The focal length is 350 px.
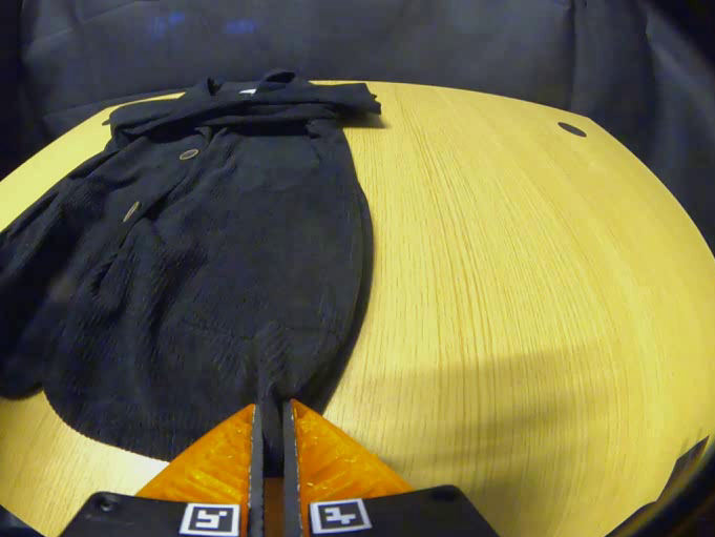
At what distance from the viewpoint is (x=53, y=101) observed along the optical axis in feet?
2.187

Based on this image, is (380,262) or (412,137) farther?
(412,137)

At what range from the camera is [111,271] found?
18.2cm

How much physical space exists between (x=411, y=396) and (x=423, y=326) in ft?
0.149

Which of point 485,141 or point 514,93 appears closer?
point 485,141

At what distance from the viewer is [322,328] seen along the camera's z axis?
176mm

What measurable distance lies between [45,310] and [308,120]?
12.80 inches

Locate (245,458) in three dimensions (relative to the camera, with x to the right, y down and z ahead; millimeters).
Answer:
(-33, 71, 93)

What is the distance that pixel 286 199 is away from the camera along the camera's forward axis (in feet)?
0.857

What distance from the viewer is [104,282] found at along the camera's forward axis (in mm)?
176

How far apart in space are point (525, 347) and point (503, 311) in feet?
0.093

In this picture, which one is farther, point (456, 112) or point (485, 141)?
point (456, 112)

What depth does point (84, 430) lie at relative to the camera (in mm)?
119

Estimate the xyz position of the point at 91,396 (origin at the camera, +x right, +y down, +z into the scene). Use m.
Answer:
(-0.138, 0.078, 0.132)

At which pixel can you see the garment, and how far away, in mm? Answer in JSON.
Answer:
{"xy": [216, 270], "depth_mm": 201}

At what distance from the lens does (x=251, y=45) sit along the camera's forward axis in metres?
0.618

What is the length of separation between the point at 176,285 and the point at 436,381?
159 mm

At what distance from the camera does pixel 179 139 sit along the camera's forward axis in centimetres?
34.3
